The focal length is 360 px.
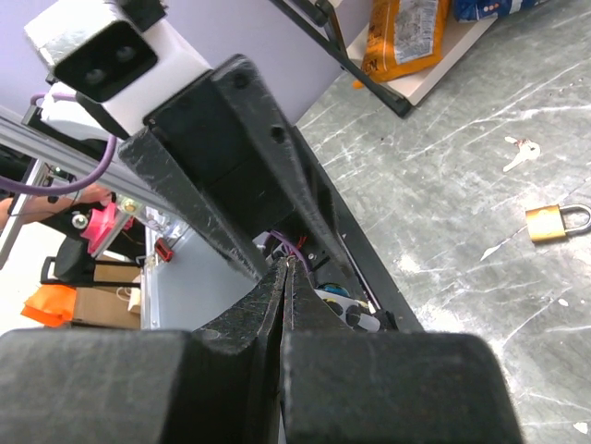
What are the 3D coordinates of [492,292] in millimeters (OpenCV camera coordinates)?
(209, 80, 397)

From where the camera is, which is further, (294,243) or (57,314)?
(57,314)

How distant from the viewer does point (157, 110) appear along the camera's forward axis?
0.186 meters

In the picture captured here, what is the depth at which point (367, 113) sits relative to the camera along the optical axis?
652 mm

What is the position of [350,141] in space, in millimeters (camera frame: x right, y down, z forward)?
(87, -143, 656)

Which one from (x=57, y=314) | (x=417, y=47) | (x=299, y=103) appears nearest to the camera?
(x=417, y=47)

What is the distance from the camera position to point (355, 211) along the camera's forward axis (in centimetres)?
58.3

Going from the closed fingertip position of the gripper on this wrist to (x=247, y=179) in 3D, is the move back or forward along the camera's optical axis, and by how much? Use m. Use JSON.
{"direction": "forward", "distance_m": 0.072}

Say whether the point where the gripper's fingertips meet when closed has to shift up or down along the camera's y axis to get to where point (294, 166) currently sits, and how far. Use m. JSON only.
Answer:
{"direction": "up", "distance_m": 0.046}

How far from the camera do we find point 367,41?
2.058ft

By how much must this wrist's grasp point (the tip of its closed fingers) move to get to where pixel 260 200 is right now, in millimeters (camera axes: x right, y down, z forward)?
(-21, -31, 82)

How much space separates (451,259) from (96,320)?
7.350 feet

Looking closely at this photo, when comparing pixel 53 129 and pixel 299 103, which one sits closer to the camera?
pixel 53 129

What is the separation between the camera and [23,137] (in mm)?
599

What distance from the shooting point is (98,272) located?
1751 mm

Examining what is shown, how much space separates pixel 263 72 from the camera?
74.5cm

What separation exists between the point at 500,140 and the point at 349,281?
10.85 inches

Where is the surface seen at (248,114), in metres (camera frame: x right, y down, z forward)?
(-0.027, -0.054, 0.186)

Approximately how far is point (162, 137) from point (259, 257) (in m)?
0.081

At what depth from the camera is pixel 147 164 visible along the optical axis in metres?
0.185

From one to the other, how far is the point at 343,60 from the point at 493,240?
0.368 metres

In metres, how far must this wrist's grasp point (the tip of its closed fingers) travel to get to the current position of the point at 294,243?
0.471

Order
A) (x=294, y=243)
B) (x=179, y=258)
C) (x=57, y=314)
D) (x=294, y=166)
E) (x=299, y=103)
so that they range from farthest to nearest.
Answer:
1. (x=57, y=314)
2. (x=179, y=258)
3. (x=299, y=103)
4. (x=294, y=243)
5. (x=294, y=166)

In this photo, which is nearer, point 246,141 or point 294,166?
point 294,166

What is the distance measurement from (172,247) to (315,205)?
87.4 cm

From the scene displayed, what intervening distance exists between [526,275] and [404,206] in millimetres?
184

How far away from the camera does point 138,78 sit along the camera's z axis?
181 mm
